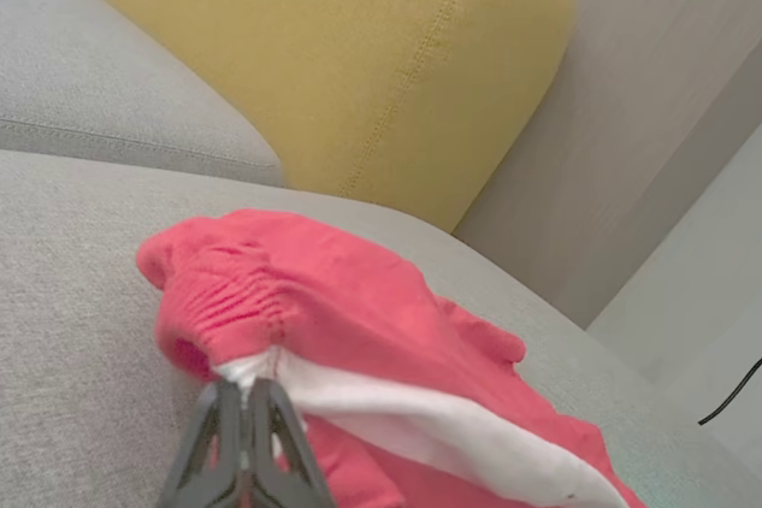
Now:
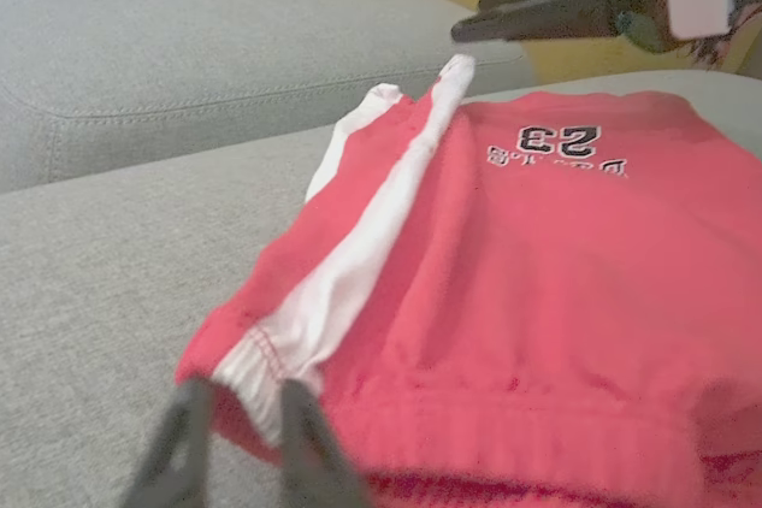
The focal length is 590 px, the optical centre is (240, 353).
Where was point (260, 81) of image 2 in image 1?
[8, 108]
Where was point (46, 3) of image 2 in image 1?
out of view
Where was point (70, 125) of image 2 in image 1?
out of view
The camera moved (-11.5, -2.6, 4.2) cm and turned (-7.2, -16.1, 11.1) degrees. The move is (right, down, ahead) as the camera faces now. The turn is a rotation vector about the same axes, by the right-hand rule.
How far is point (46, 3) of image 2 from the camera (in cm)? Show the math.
Same point in image 1: out of view, so can't triangulate
Depth: about 52.0 cm
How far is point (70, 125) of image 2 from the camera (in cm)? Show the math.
Same point in image 1: out of view, so can't triangulate
Depth: about 41.3 cm
